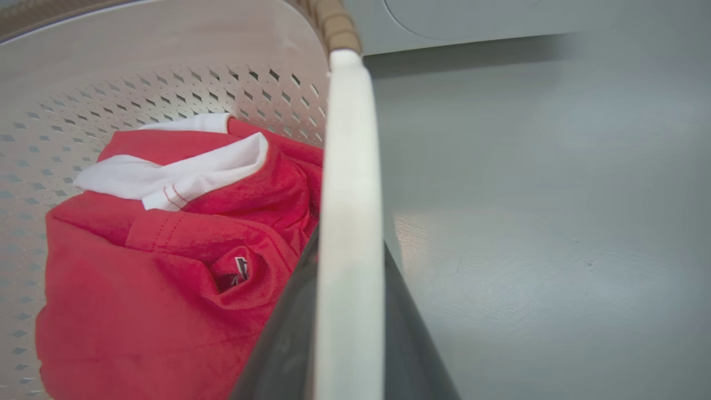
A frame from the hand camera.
How far into the scene is pixel (427, 14), counting from the camera? Round it. 0.20 m
please estimate depth for pixel (412, 16)
Round it. 0.20 m
Depth reading at pixel (523, 15)? Round it. 0.20 m
How far does pixel (523, 15) sit from pixel (412, 16)? Round it. 0.08 m
